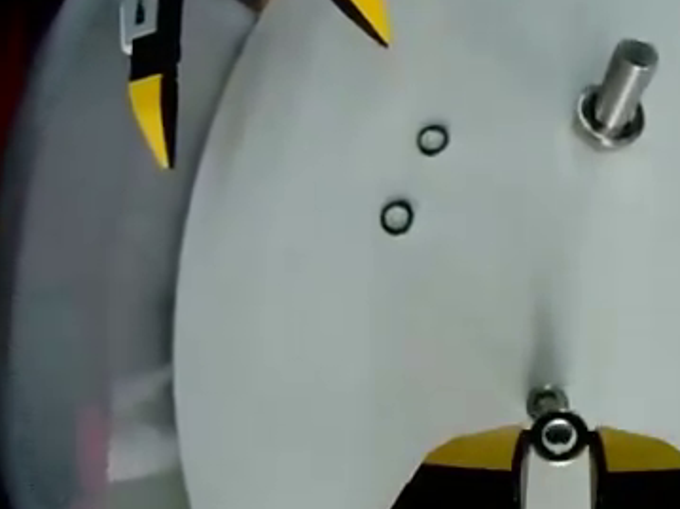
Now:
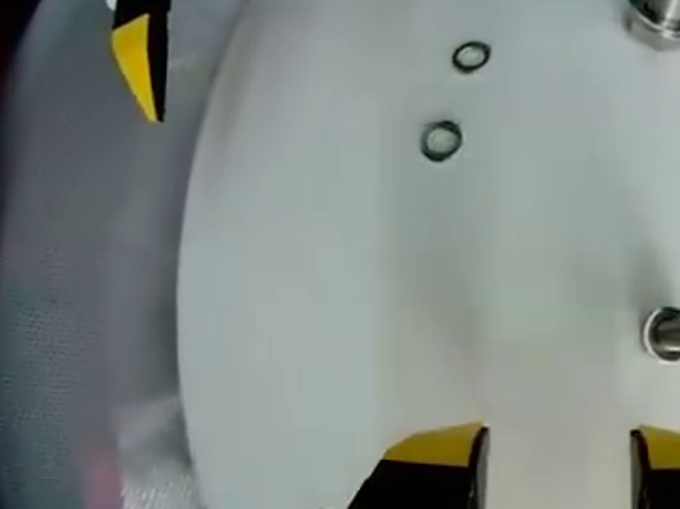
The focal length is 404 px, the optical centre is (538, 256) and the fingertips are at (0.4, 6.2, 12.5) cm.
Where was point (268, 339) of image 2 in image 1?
[249, 357]
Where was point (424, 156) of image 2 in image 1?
[382, 229]
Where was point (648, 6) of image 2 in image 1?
[594, 114]
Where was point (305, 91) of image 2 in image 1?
[291, 145]
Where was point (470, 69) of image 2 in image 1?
[430, 152]
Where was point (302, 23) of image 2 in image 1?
[294, 73]
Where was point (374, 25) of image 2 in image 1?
[354, 90]
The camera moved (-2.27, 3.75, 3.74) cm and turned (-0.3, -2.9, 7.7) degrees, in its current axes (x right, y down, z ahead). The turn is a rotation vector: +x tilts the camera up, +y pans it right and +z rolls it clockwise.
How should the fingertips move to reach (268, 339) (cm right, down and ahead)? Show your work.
Match in image 1: (249, 357)
Lens distortion: too large to triangulate
Depth by eye: about 14.3 cm
Right of the camera: about -11.7 cm
Down from the camera: about 3.6 cm
From the fingertips = (right, down, depth) - fingertips = (-11.7, 3.6, 14.3) - (0.4, 6.2, 12.5) = (-12.1, -2.6, 1.8) cm
Would closing now pinch that exact spot? no
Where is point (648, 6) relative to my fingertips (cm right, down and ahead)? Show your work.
Match in image 1: (594, 114)
Lens distortion: too large to triangulate
Depth by eye: about 15.4 cm
Right of the camera: about 5.0 cm
Down from the camera: about -11.4 cm
From the fingertips = (right, down, depth) - fingertips = (5.0, -11.4, 15.4) - (0.4, 6.2, 12.5) = (4.6, -17.6, 2.9) cm
Would closing now pinch that exact spot? no
